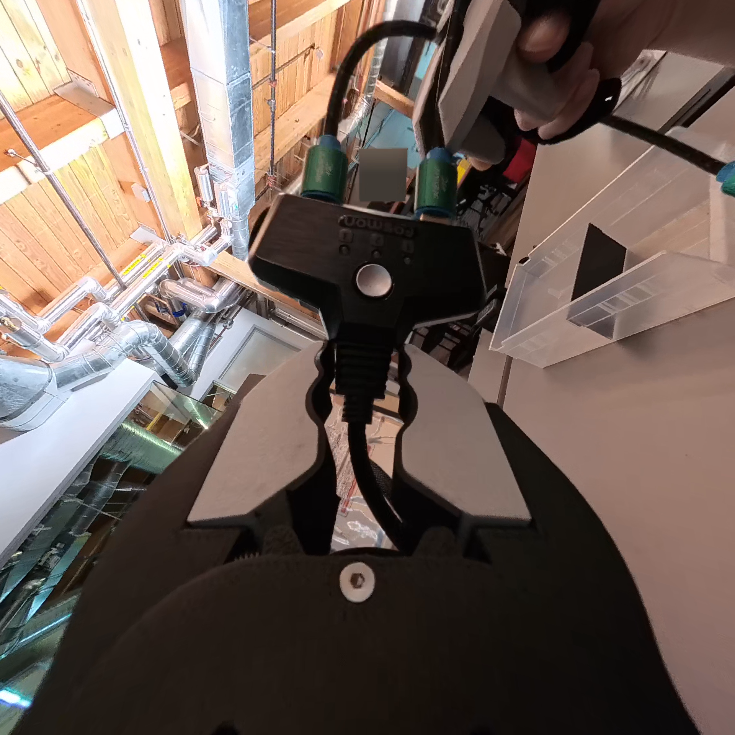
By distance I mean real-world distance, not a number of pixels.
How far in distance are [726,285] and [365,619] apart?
0.460 metres

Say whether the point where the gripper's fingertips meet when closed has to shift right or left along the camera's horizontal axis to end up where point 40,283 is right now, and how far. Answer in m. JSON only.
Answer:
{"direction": "left", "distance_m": 2.621}

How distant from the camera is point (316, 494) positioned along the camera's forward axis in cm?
7.1

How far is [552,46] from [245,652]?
0.764ft

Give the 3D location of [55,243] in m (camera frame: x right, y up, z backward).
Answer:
(-2.451, 0.976, -2.424)

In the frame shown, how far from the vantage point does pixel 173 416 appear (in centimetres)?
373.3

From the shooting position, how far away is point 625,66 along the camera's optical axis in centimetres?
18.6

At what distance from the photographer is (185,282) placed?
3.384 m

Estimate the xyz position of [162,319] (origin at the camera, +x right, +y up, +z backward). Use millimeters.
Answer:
(-2515, 586, -3791)

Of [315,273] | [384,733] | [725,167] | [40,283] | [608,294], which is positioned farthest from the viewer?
[40,283]

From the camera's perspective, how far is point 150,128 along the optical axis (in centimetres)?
211.7

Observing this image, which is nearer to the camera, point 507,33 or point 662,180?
point 507,33

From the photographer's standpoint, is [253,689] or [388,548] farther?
[388,548]

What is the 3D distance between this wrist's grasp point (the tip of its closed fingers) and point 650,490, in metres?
0.344

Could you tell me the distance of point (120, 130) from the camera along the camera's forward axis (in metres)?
2.165

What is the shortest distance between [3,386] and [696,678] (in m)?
2.992

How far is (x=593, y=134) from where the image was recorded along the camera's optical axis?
0.918 m

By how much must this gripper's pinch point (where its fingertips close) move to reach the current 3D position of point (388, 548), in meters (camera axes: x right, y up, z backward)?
(0.032, -0.275, -0.312)

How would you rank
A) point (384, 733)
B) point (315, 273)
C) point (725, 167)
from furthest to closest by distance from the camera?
1. point (725, 167)
2. point (315, 273)
3. point (384, 733)

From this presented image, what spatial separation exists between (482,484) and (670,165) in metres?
0.565

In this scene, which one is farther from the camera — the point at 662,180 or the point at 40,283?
the point at 40,283

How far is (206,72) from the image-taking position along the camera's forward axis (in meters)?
2.096

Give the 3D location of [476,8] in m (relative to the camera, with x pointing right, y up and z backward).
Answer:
(0.051, 0.167, -0.143)

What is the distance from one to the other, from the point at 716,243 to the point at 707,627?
339 millimetres

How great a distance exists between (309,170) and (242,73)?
9.879 feet

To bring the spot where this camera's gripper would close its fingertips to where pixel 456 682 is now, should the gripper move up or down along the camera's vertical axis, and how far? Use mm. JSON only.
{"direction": "down", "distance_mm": 49}

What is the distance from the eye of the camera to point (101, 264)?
2.866 meters
